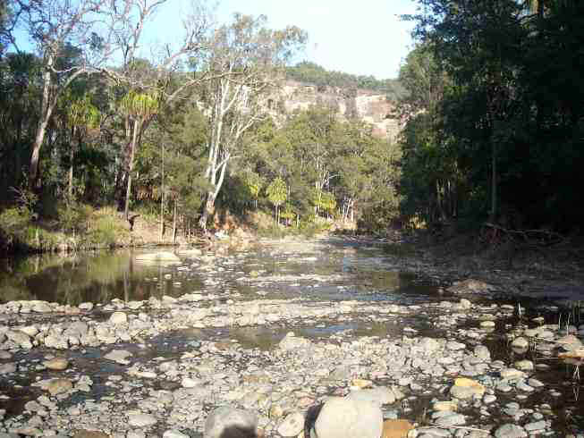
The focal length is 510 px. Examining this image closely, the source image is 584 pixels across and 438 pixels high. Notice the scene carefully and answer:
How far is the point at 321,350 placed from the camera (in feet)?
26.3

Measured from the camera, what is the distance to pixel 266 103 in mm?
37344

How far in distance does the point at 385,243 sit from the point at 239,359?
100ft

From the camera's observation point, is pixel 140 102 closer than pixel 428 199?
Yes

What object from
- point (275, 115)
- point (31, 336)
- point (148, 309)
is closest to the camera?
point (31, 336)

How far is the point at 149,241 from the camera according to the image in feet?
96.1

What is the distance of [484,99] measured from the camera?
66.4 ft

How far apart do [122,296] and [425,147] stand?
21.1m

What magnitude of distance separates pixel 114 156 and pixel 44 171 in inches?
301

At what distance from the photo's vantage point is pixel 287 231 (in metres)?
46.9

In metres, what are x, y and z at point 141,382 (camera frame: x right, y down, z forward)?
(-1.95, 2.11, 6.62)

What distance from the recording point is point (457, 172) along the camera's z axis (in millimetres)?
28828

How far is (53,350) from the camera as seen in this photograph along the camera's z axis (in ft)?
25.7

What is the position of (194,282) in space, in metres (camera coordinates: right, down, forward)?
(-3.02, 1.95, 15.82)

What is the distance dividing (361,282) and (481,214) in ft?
33.1

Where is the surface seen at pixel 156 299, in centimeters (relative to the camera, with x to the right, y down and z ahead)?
(-324, 194, 1226)

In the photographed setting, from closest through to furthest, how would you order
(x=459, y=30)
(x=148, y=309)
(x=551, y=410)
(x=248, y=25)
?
1. (x=551, y=410)
2. (x=148, y=309)
3. (x=459, y=30)
4. (x=248, y=25)

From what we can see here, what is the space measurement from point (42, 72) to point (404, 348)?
26782 millimetres

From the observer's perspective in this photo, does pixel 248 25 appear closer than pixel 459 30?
No

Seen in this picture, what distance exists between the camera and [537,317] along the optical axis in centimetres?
1048

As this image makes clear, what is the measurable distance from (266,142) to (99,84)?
69.8ft

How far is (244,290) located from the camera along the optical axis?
14227 mm

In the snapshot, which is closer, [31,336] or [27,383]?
[27,383]
